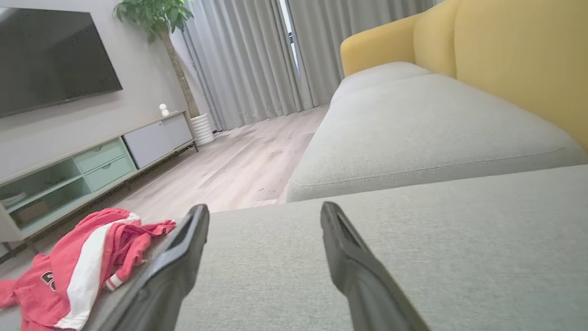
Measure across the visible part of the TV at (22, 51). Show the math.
Actual size ≈ 74.0 cm
Endpoints: (12, 8), (36, 108)
Size in pixels = sqrt((36 - 12)^2 + (108 - 8)^2) = 103 px
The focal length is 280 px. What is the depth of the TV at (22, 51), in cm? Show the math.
Distance from the camera = focal length * actual size / size in pixels = 280 * 74.0 / 103 = 201.2 cm
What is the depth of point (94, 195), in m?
2.034
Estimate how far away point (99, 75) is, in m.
2.475
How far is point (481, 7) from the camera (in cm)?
89.6
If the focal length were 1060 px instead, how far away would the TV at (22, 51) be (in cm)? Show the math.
Distance from the camera = focal length * actual size / size in pixels = 1060 * 74.0 / 103 = 761.6 cm
